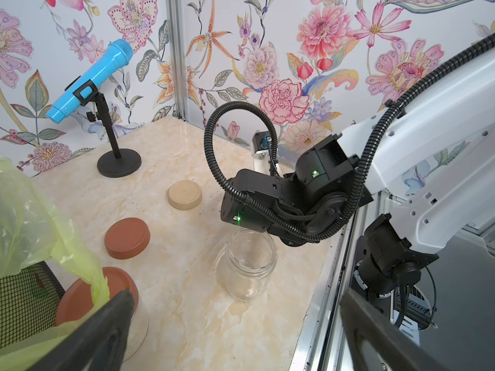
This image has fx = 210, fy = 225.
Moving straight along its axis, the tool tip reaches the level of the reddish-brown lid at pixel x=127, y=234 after 27.5 cm.
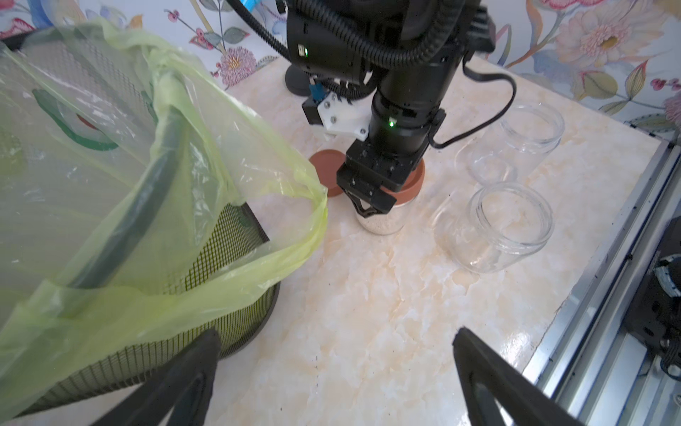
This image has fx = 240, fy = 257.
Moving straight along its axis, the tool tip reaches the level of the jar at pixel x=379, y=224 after 23.6 cm.
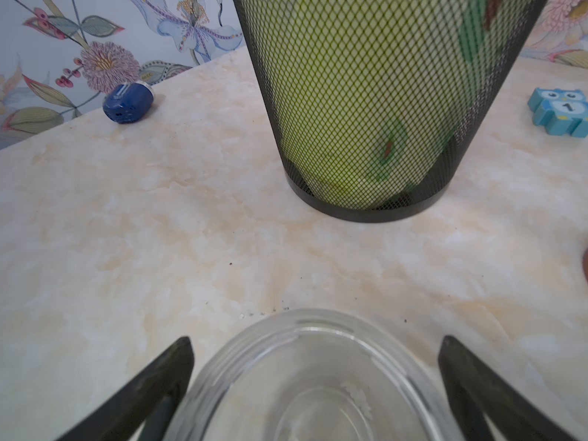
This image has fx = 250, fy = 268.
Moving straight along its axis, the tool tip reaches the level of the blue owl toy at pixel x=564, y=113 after 22.9 cm.
